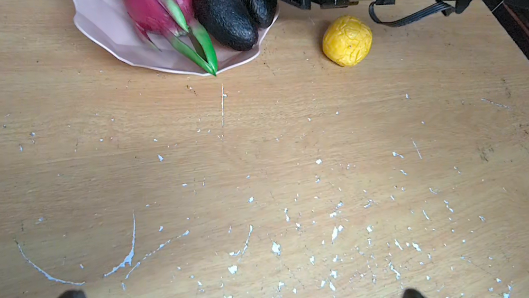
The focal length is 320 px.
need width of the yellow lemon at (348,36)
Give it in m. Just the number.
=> 0.067
